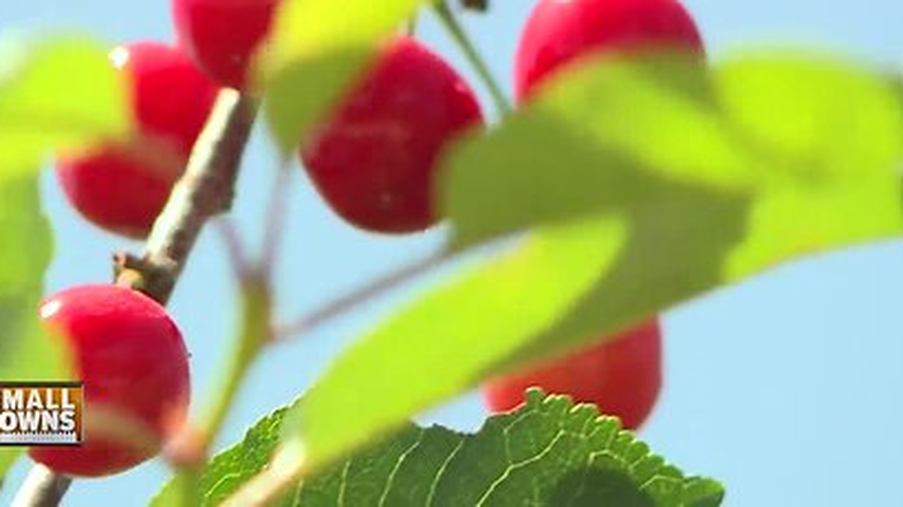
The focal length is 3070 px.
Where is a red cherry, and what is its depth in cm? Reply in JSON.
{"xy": [390, 139], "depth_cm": 37.9}
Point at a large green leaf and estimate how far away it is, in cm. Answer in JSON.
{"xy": [452, 338], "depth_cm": 26.3}
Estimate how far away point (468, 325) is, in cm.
26.2
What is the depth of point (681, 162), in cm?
24.2
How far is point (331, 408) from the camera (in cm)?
27.1
